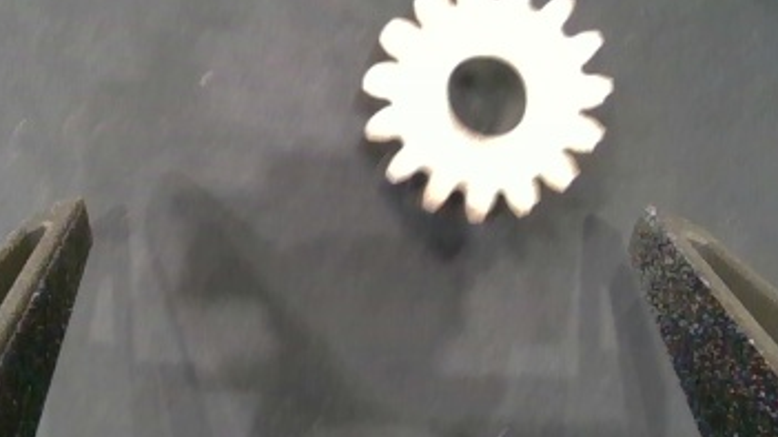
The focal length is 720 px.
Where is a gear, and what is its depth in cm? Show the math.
Location: (486, 25)
Opposite edges: (401, 181), (570, 12)
Size in pixels = sqrt((570 - 401)^2 + (181 - 12)^2) = 239 px
True size ≈ 4.1 cm
Distance from the camera = focal length * true size / size in pixels = 720 * 4.1 / 239 = 12.4 cm
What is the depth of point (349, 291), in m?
0.15
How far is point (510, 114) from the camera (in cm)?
12.9
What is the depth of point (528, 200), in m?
0.12
